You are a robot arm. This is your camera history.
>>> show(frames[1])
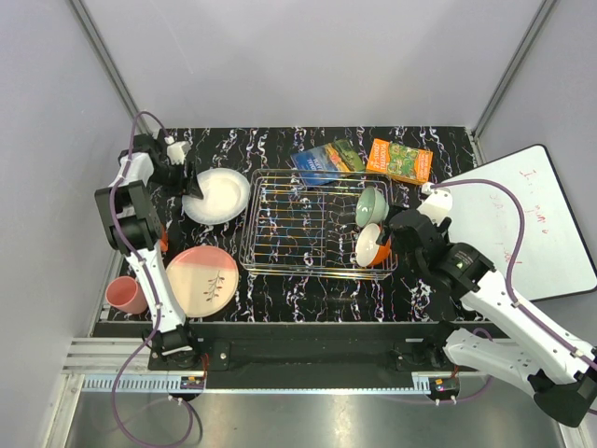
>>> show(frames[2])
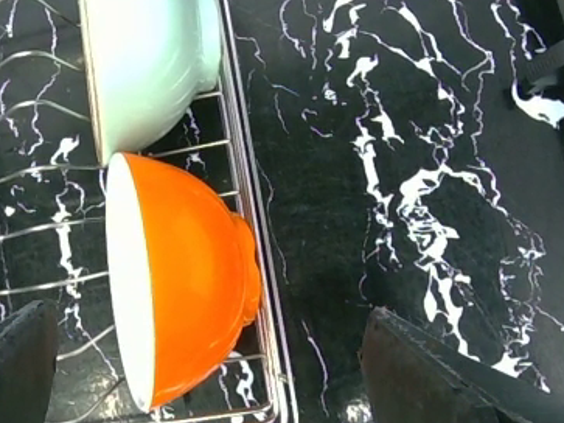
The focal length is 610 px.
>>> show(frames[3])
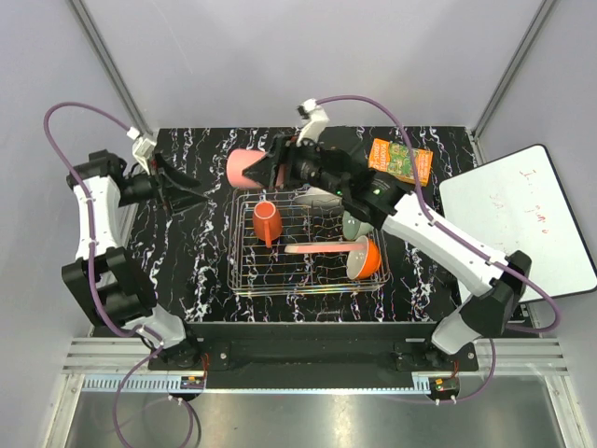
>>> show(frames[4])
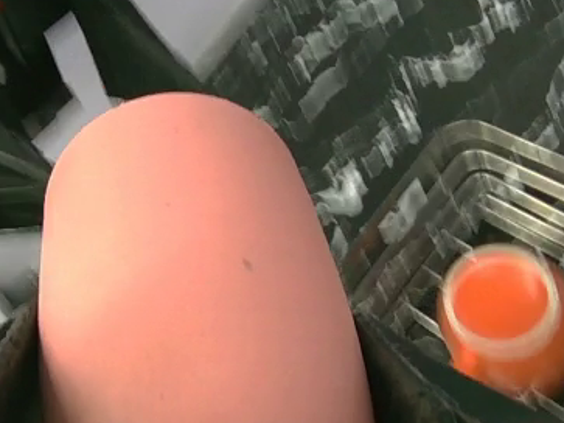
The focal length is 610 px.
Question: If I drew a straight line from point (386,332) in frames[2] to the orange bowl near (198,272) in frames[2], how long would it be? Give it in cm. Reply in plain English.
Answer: About 12.3 cm, straight-line.

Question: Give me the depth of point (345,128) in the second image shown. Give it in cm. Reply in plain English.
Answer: It's roughly 36.7 cm from the lens.

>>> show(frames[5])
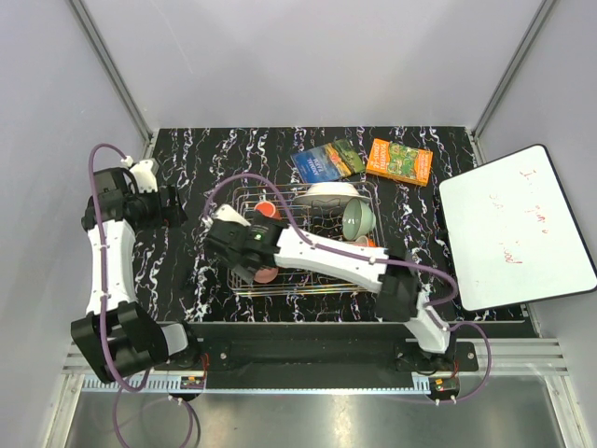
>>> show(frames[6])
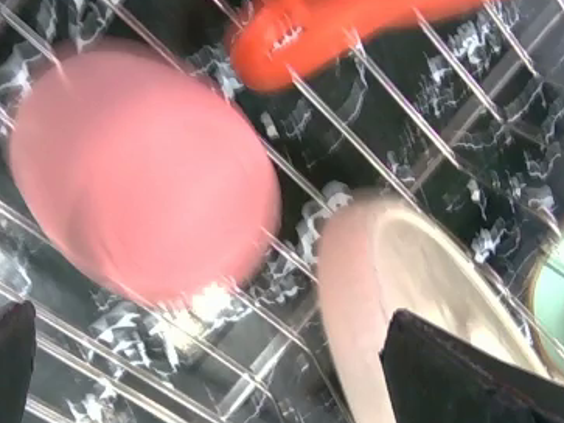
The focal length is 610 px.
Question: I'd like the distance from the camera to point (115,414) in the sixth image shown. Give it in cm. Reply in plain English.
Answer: That's 30.6 cm.

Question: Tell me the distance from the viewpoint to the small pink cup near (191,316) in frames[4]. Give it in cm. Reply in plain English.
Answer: I'd say 9.8 cm.

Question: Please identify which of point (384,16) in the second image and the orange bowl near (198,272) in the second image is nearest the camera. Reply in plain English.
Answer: That's the orange bowl near (198,272) in the second image.

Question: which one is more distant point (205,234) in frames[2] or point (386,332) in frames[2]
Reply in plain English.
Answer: Point (205,234) in frames[2] is further away.

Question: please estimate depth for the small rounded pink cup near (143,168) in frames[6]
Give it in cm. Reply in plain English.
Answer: Approximately 14.5 cm.

